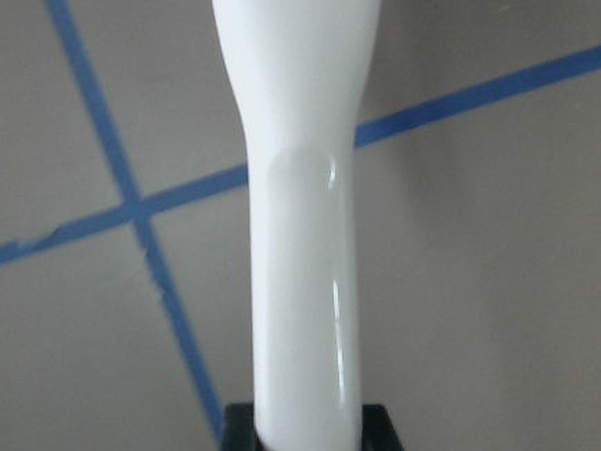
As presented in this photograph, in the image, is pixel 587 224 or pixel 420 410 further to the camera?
pixel 420 410

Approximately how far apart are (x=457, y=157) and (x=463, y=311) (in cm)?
7.8

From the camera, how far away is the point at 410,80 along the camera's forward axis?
289 millimetres

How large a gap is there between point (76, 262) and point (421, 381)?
0.186 m

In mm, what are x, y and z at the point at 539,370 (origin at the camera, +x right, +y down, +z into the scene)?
(119, 73, 333)

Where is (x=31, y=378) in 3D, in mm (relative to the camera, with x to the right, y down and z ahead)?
(-145, 83, 340)

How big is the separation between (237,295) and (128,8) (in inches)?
5.73

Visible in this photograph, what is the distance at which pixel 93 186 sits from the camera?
0.305 metres

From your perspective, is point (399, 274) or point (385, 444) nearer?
point (385, 444)

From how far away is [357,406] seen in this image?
0.141m

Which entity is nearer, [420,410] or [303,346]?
[303,346]

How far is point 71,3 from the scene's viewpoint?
27.9 centimetres

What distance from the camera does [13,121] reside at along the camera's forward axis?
296 millimetres

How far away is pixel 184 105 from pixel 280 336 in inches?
7.11

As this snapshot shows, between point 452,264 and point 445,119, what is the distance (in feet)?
0.232

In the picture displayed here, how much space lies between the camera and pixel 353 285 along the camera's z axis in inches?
5.61

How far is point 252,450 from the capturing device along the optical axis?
136 mm

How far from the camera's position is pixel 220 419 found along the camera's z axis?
13.61 inches

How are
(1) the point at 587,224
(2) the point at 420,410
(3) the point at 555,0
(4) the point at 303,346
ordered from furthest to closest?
(2) the point at 420,410
(1) the point at 587,224
(3) the point at 555,0
(4) the point at 303,346

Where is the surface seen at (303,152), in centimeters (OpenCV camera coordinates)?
(0.1, -1.6, 13.8)

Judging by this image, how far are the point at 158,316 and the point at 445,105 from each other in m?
0.174

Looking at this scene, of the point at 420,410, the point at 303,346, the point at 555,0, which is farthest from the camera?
the point at 420,410

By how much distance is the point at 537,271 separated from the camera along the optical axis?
0.316 metres
